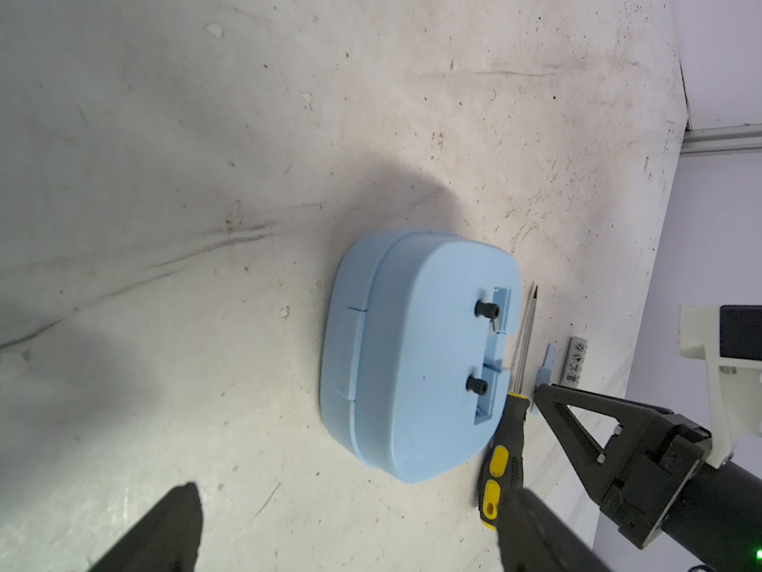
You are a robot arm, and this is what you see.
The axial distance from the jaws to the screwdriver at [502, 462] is 12.2 cm.
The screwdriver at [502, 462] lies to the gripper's right.
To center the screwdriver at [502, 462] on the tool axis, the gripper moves 9.8 cm right and 12.8 cm down.
